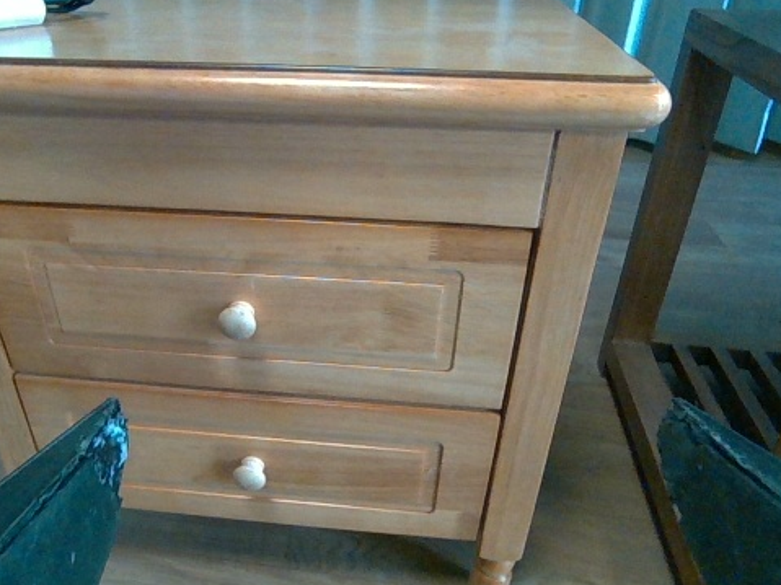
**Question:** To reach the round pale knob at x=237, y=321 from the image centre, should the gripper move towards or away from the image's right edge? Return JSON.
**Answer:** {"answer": "away from"}

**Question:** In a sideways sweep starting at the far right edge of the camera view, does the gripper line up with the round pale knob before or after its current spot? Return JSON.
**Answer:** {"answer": "after"}

